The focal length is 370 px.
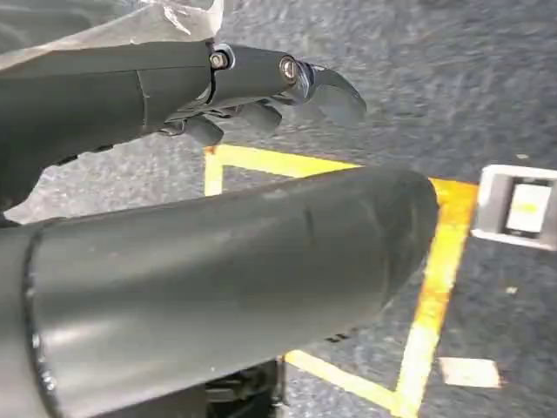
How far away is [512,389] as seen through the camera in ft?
2.16

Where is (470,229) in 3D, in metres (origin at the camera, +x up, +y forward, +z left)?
(-0.034, 0.628, -0.316)

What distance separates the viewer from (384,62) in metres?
0.63

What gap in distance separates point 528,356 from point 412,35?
558 millimetres

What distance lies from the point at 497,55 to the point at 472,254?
0.31 meters

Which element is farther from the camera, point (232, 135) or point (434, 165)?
point (232, 135)

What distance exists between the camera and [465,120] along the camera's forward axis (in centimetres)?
59.0

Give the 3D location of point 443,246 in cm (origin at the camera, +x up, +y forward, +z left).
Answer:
(-6.4, 65.5, -28.3)

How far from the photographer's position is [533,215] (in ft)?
1.89

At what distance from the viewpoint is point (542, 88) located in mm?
535

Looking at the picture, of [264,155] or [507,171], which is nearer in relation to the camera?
[507,171]

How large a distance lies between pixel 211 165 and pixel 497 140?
0.56 metres

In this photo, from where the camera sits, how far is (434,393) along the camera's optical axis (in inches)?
28.72

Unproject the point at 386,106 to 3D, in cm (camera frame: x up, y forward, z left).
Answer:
(17.4, 64.1, -18.3)

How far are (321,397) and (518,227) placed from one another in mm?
568

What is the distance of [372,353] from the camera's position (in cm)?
77.7

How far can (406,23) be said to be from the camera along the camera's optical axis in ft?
1.95

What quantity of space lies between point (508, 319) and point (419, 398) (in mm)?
248

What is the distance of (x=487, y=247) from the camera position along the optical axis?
0.62 metres

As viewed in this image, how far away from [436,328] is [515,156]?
13.06 inches
